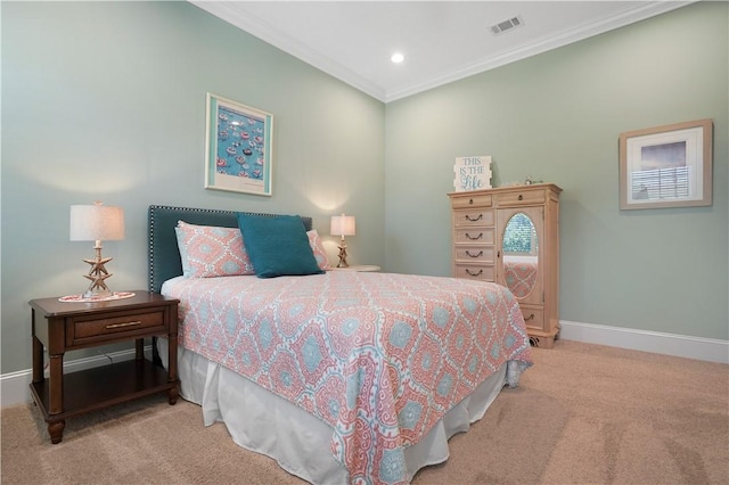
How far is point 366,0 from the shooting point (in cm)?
295

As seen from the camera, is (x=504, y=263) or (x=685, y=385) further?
(x=504, y=263)

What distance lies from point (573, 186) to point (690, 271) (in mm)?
1148

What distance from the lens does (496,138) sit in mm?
3885

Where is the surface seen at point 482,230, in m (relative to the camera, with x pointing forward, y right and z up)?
(3.51, 1.18, 0.12)

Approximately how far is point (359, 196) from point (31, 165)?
9.99 feet

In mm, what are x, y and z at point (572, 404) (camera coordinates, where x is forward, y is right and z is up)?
(2027, 1205, -941)

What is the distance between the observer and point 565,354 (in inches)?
116

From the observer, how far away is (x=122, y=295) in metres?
2.12

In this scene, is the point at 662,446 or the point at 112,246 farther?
the point at 112,246

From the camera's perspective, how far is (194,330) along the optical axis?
6.63ft

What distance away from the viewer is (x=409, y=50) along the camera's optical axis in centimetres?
371

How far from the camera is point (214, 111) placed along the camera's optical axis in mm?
2965

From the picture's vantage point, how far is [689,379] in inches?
94.0

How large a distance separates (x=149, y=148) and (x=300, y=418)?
228 cm

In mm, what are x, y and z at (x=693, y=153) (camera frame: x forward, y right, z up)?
(2834, 2663, 724)

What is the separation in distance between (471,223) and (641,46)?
2113mm

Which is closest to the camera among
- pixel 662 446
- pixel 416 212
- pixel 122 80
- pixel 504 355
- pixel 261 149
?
pixel 662 446

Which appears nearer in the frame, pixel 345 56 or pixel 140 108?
pixel 140 108

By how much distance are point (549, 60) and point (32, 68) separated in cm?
422

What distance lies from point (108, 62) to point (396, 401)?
9.34 ft

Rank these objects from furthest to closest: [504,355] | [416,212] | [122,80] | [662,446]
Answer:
[416,212] → [122,80] → [504,355] → [662,446]

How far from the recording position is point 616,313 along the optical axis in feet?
10.5
